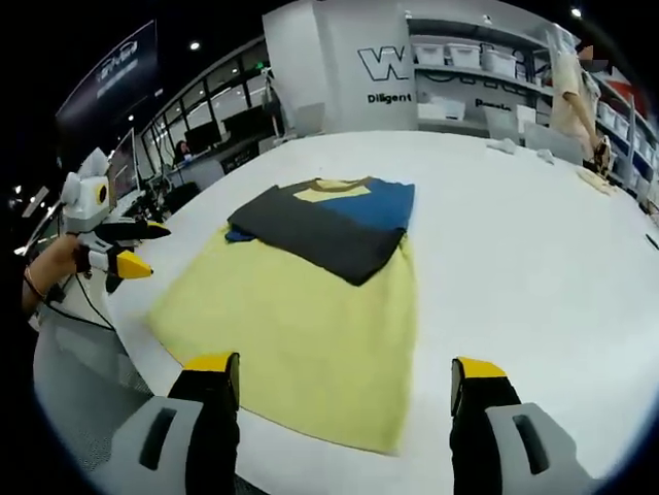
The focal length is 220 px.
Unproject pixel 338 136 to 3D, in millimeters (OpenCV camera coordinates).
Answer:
(-15, -585, 928)

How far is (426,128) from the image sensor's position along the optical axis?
1.838m

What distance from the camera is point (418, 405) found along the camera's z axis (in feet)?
0.420

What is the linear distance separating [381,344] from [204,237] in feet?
1.294

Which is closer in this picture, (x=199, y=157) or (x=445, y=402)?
(x=445, y=402)

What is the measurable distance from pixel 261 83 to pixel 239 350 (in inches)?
156.29

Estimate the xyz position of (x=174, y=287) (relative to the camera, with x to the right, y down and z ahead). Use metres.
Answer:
(-0.271, 0.046, 0.275)

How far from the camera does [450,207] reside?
0.320m

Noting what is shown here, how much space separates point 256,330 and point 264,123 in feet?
9.525

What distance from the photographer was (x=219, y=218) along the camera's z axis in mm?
435

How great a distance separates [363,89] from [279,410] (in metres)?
2.850

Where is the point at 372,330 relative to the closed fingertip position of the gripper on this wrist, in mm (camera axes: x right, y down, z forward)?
(16, 9, 58)

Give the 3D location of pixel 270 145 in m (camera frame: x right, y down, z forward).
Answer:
(-0.850, -1.345, 2.253)

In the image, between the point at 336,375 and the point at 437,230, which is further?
the point at 437,230

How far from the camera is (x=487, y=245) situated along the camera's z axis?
9.47 inches

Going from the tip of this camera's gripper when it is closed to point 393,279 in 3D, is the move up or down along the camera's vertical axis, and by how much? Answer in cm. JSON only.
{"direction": "up", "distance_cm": 3.3}

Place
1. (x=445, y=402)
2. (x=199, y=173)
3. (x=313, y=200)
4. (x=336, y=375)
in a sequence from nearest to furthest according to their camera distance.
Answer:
1. (x=445, y=402)
2. (x=336, y=375)
3. (x=313, y=200)
4. (x=199, y=173)

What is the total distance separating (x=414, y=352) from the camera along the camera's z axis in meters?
0.163

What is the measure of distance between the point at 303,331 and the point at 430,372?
0.395 ft

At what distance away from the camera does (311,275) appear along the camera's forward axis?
250mm

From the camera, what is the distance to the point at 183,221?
1.605ft

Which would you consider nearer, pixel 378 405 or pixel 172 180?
pixel 378 405

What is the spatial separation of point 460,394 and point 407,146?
734 mm

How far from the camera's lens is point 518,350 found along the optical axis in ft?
0.444

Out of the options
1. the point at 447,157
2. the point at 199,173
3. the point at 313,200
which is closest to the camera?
the point at 313,200

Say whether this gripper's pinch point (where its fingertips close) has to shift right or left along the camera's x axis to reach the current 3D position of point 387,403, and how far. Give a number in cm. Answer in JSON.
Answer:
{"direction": "right", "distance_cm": 2.3}

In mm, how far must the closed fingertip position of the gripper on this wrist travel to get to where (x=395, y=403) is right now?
60
